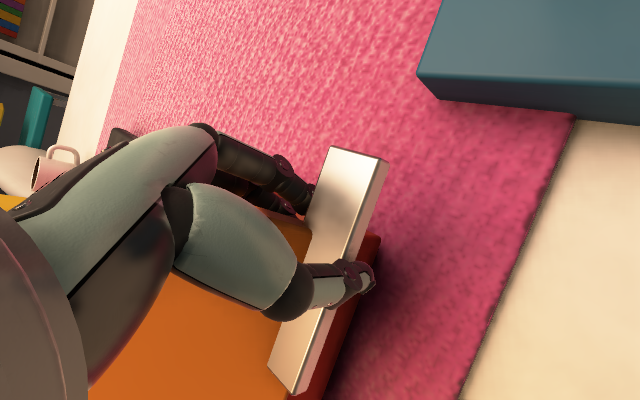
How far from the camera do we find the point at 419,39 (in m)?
0.203

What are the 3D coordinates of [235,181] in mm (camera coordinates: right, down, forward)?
(-39, -9, 146)

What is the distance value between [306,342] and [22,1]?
9.764 ft

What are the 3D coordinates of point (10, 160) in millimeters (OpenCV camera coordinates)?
(-1119, -143, 1132)

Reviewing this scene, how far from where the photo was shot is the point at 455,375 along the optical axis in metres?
0.158

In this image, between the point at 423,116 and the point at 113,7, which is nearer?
the point at 423,116

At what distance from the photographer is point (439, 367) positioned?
0.164 m

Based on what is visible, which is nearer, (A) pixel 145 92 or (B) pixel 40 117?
(A) pixel 145 92

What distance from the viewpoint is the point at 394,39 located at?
0.215 meters

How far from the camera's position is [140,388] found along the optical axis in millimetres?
138

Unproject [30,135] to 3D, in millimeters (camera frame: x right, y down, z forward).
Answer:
(-1250, -279, 1353)

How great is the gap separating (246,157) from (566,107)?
143 millimetres

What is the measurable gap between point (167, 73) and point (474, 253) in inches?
19.69

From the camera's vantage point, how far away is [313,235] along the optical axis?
0.466 ft

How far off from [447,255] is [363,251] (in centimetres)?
4.6

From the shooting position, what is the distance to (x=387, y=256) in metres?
0.193

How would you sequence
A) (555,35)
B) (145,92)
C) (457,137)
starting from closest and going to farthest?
(555,35), (457,137), (145,92)

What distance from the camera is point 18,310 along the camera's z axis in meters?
0.036

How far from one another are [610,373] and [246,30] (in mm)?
394

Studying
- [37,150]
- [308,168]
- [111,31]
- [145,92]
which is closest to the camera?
[308,168]

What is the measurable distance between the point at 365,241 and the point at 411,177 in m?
0.048

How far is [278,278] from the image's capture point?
8.5 centimetres

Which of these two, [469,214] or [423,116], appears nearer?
[469,214]
